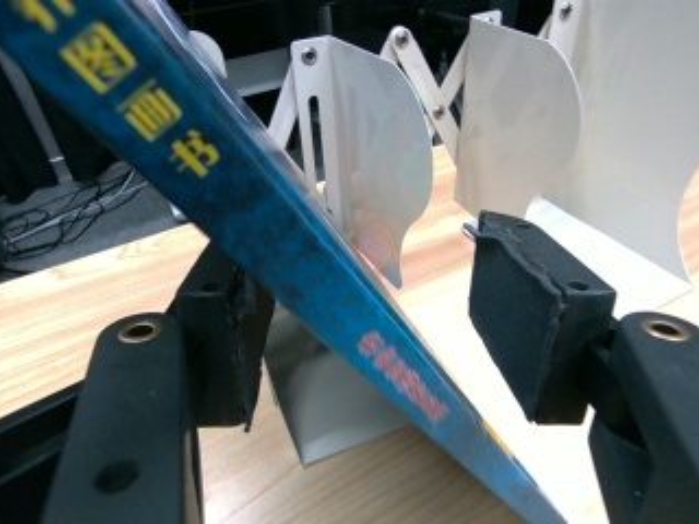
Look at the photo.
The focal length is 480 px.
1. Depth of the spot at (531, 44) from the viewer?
26.0 cm
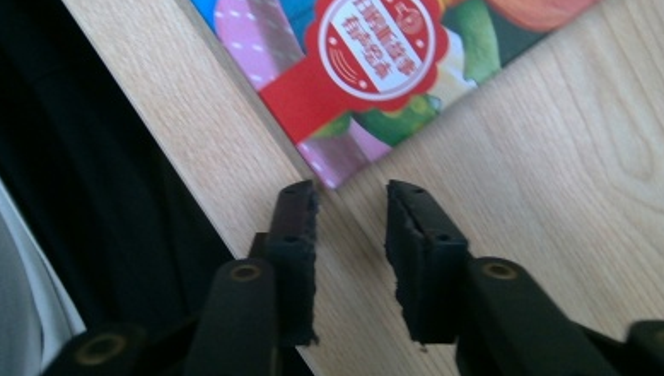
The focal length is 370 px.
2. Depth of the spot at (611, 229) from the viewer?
11.6 cm
